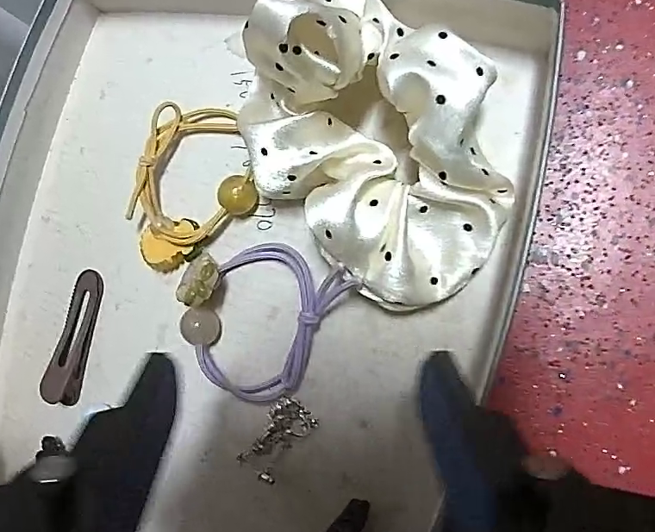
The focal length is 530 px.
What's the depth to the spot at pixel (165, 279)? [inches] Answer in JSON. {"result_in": 7.4}
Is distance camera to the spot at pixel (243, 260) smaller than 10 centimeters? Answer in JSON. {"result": false}
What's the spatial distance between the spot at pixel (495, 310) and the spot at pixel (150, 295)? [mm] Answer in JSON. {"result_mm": 121}
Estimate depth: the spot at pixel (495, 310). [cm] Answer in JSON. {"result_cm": 15.5}
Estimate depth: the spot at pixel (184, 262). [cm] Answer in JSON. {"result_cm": 18.7}
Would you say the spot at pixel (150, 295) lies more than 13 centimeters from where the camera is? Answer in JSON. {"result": true}
